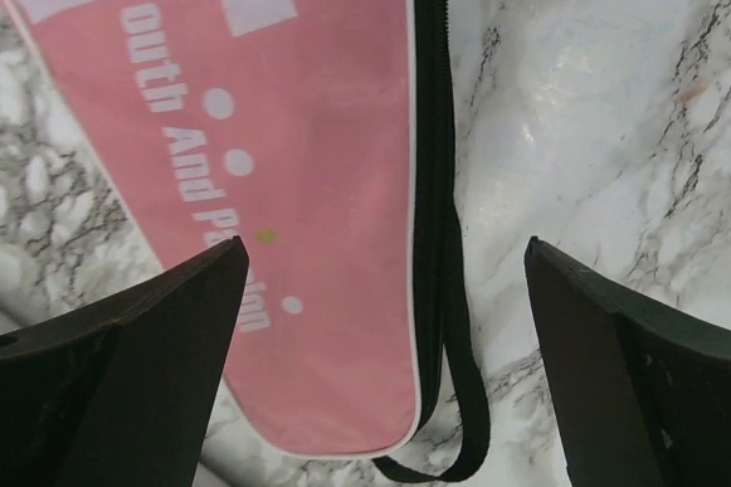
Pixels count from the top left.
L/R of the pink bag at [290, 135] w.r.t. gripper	left
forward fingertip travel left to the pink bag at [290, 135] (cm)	5.8
